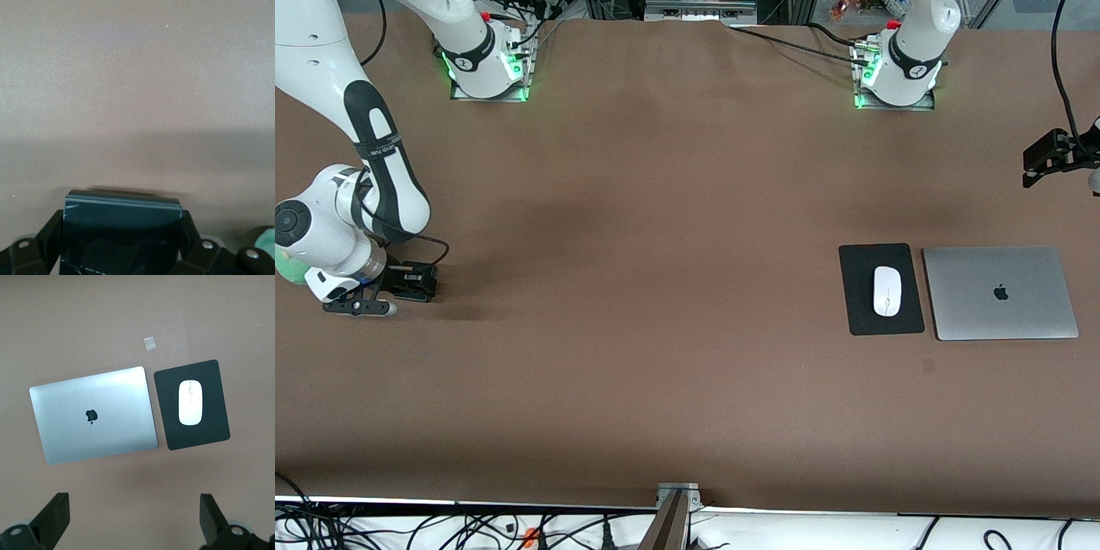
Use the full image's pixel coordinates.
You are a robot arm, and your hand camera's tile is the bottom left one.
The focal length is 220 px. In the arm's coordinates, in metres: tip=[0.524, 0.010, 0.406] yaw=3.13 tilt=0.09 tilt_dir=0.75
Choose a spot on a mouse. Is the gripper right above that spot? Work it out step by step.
Mouse: at (191, 401)
Where the gripper would land: (155, 415)
Error right in the image ≈ 0.092 m
Error up in the image ≈ 0.034 m
Image right, in the arm's axes = (cos(yaw), sin(yaw)) = (cos(3.13), sin(3.13)) = (-1.000, 0.012)
Image up, in the arm's axes = (-sin(yaw), cos(yaw)) = (-0.012, -1.000)
Move = error right × image right + error up × image up = 0.092 × (-1.000, 0.012) + 0.034 × (-0.012, -1.000) = (-0.092, -0.033) m
Goal = tip + move = (0.524, 0.010) + (-0.092, -0.033) = (0.432, -0.023) m
Distance to move = √((-0.092)² + (-0.033)²) = 0.098 m
Lined up (within 0.02 m)? 0.098 ≥ 0.02, so no
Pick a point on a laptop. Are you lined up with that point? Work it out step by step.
Laptop: at (94, 415)
Where the gripper would land: (155, 415)
Error right in the image ≈ -0.153 m
Error up in the image ≈ 0.004 m
Image right, in the arm's axes = (cos(yaw), sin(yaw)) = (cos(3.13), sin(3.13)) = (-1.000, 0.012)
Image up, in the arm's axes = (-sin(yaw), cos(yaw)) = (-0.012, -1.000)
Move = error right × image right + error up × image up = -0.153 × (-1.000, 0.012) + 0.004 × (-0.012, -1.000) = (0.153, -0.006) m
Goal = tip + move = (0.524, 0.010) + (0.153, -0.006) = (0.677, 0.004) m
Distance to move = √(0.153² + (-0.006)²) = 0.153 m
Lined up (within 0.02 m)? 0.153 ≥ 0.02, so no
